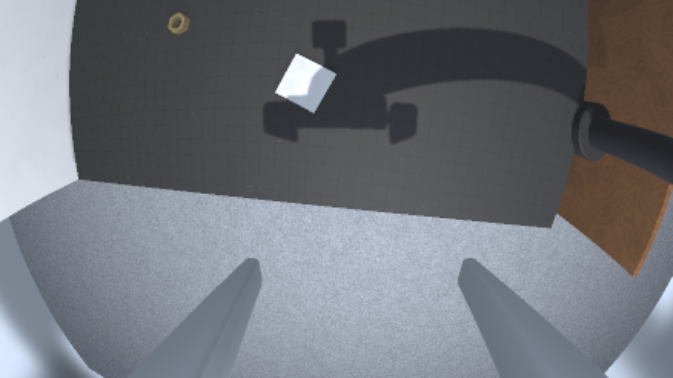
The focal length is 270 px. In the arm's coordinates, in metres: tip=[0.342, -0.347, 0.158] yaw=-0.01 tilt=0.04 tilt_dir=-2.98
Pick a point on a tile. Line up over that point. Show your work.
Tile: pixel (305, 83)
Going straight down, the gripper lands at: (358, 162)
Offset right in the image ≈ -0.064 m
Offset up in the image ≈ 0.096 m
Image right, in the arm's axes = (cos(yaw), sin(yaw)) = (cos(-0.01), sin(-0.01)) = (1.000, -0.010)
Image up, in the arm's axes = (-sin(yaw), cos(yaw)) = (0.010, 1.000)
Move = offset right × image right + offset up × image up = -0.064 × (1.000, -0.010) + 0.096 × (0.010, 1.000) = (-0.063, 0.097) m
New position = tip + move = (0.342, -0.347) + (-0.063, 0.097) = (0.279, -0.250) m
Length of the move = √((-0.063)² + 0.097²) = 0.116 m
Already lined up (within 0.02 m)? 0.116 ≥ 0.02, so no
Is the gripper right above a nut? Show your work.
Nut: pixel (175, 20)
Going straight down, the gripper lands at: (358, 162)
Offset right in the image ≈ -0.241 m
Offset up in the image ≈ 0.206 m
Image right, in the arm's axes = (cos(yaw), sin(yaw)) = (cos(-0.01), sin(-0.01)) = (1.000, -0.010)
Image up, in the arm's axes = (-sin(yaw), cos(yaw)) = (0.010, 1.000)
Move = offset right × image right + offset up × image up = -0.241 × (1.000, -0.010) + 0.206 × (0.010, 1.000) = (-0.239, 0.208) m
New position = tip + move = (0.342, -0.347) + (-0.239, 0.208) = (0.103, -0.139) m
Length of the move = √((-0.239)² + 0.208²) = 0.317 m
Lined up (within 0.02 m)? 0.317 ≥ 0.02, so no
